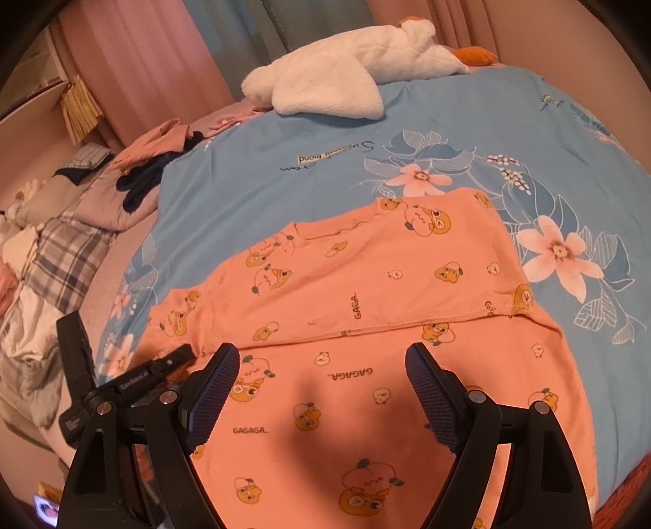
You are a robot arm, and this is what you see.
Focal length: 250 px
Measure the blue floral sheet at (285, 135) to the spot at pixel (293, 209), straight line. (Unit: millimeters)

roughly 264 mm

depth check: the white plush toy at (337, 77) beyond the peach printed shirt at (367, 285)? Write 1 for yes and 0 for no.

1

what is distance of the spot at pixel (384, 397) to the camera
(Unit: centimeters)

roughly 16.5 cm

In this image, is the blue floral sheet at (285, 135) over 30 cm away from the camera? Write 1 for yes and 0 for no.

1

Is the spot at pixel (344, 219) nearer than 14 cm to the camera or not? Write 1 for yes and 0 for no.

0

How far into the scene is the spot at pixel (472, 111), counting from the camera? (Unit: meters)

roughly 0.340 m

